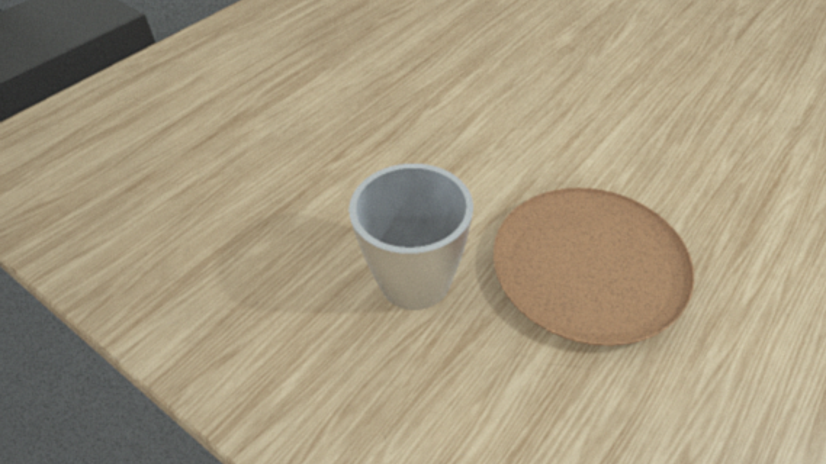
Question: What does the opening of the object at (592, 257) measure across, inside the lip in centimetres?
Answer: 16

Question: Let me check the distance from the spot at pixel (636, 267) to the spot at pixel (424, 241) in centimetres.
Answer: 18

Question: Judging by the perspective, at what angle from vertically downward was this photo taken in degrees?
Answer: 41

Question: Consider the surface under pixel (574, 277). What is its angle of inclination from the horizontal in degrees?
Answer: 0

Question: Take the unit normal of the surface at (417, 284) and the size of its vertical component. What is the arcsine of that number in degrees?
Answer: 10

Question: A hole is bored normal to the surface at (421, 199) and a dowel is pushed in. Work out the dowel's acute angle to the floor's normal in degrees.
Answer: 81

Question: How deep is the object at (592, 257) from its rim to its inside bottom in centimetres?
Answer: 1

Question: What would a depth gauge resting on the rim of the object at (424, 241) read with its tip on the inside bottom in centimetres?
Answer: 9

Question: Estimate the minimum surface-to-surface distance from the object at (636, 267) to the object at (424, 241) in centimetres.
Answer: 3

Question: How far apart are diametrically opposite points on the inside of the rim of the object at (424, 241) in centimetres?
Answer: 8

